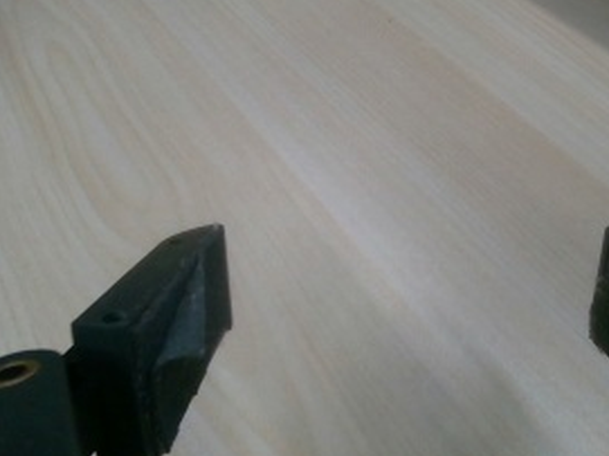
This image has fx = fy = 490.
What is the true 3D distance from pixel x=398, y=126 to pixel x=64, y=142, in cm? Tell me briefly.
Pixel x=64, y=142 lies at a distance from pixel x=398, y=126 of about 12.3 centimeters.
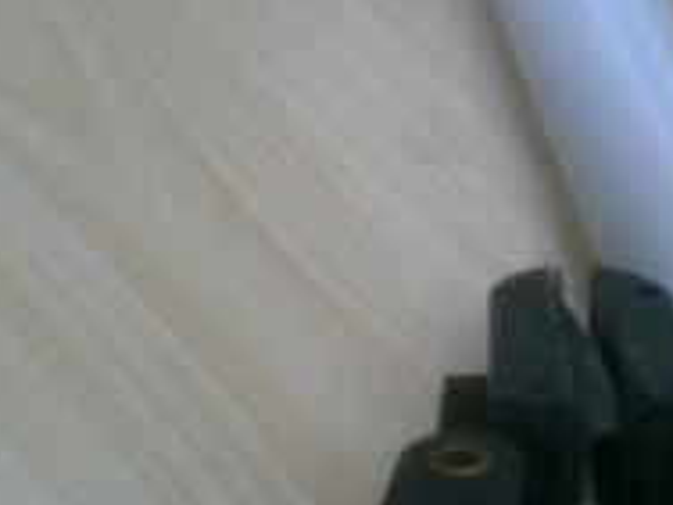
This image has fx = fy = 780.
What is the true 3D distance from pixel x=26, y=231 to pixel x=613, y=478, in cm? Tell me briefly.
Pixel x=613, y=478 lies at a distance from pixel x=26, y=231 of about 10.4 centimeters.
